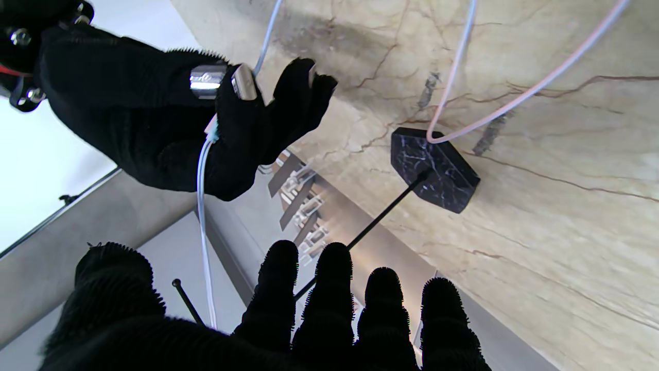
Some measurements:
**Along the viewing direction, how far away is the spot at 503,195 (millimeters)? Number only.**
224

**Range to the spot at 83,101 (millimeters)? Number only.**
124

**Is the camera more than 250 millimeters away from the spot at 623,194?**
No.

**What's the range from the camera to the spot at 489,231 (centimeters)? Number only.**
27

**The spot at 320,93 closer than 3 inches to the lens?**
No.

